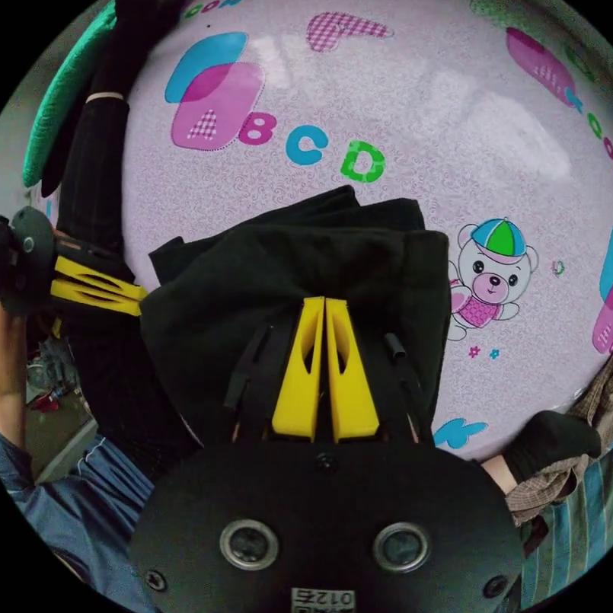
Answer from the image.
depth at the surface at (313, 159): 17 centimetres
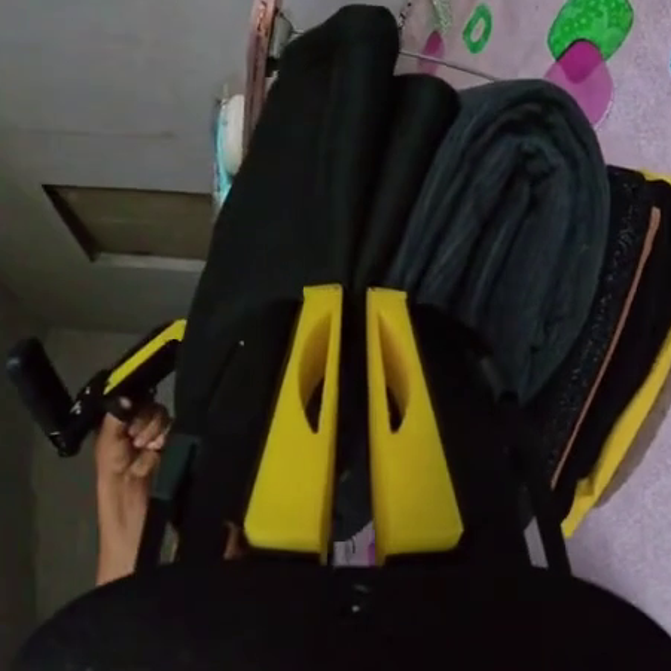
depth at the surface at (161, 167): 140 centimetres
